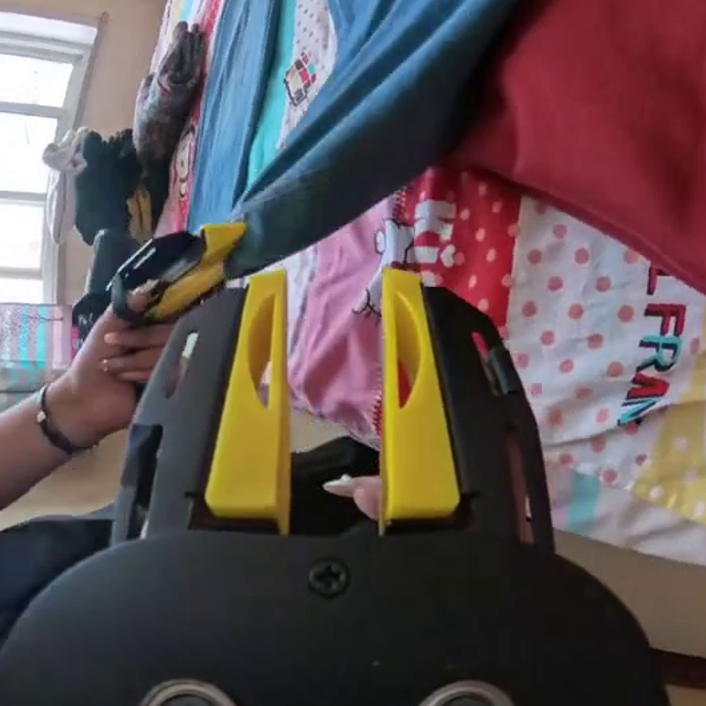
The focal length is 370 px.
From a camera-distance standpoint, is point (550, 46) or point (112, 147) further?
point (112, 147)

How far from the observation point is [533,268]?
0.169 metres

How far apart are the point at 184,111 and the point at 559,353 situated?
2.626 ft

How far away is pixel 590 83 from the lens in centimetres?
11.0

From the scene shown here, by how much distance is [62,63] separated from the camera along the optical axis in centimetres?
104.8

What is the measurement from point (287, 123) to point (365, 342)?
256 millimetres

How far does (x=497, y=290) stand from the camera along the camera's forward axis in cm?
18.4

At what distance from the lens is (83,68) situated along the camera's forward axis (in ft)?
3.532

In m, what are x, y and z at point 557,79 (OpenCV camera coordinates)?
(0.090, -0.111, 0.117)

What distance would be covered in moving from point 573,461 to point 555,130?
0.504 feet

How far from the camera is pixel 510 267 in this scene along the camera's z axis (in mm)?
178

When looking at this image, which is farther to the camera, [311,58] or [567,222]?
[311,58]

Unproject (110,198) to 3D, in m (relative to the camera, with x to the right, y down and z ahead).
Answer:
(-0.569, -0.343, 0.705)

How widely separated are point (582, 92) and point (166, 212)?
34.29 inches

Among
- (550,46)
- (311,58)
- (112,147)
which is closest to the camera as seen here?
(550,46)

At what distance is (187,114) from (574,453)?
2.767ft

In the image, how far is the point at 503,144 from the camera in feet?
0.486

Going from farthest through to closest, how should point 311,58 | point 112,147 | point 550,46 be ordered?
point 112,147, point 311,58, point 550,46

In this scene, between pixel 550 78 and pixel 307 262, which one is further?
pixel 307 262

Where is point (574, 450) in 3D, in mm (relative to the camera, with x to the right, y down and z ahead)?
(109, 51, 166)

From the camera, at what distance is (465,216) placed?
193 millimetres

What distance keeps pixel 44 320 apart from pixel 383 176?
1668 millimetres

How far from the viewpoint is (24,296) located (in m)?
1.237
